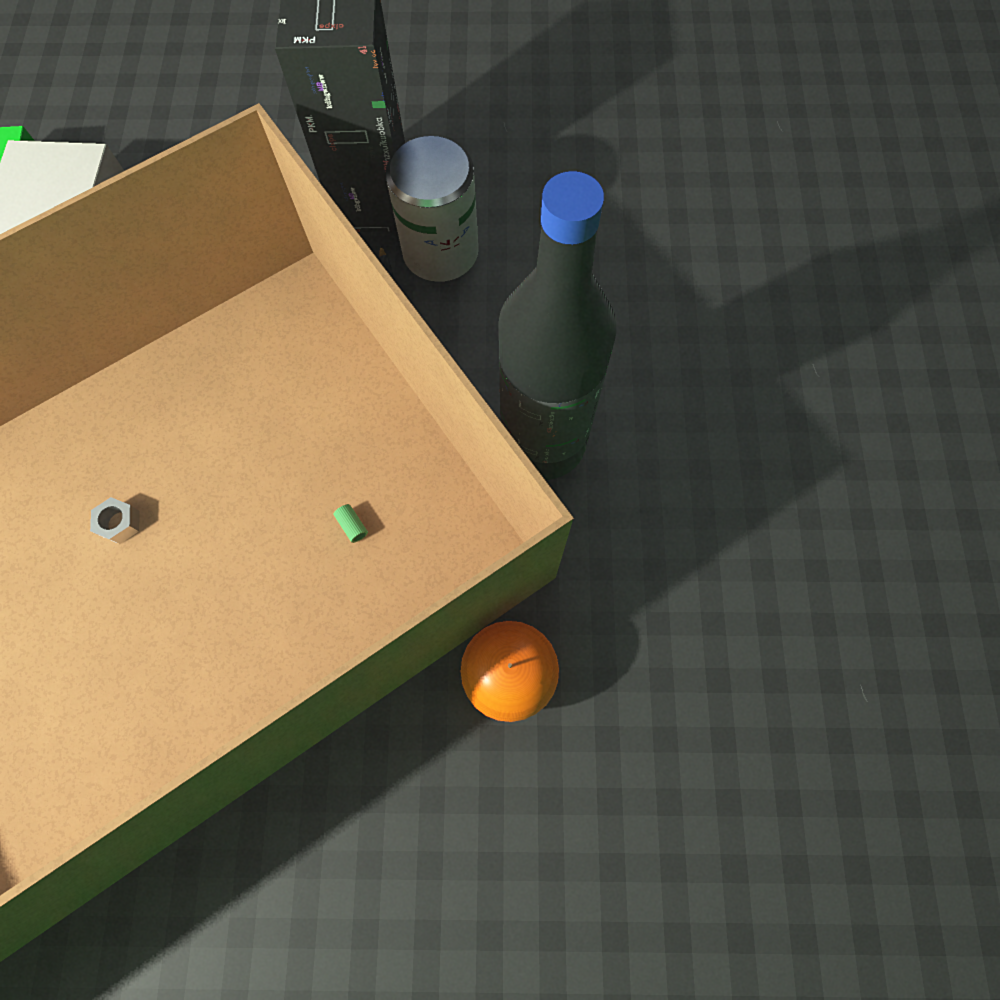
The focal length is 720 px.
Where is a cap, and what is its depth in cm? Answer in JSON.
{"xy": [350, 523], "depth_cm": 59.3}
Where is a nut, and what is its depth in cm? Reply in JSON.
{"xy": [107, 513], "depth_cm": 60.6}
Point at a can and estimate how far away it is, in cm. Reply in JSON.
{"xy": [434, 207], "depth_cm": 58.9}
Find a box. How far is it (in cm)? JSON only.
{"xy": [344, 101], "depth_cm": 56.3}
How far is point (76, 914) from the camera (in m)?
0.521
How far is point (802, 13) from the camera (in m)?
0.796
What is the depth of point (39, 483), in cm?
62.4
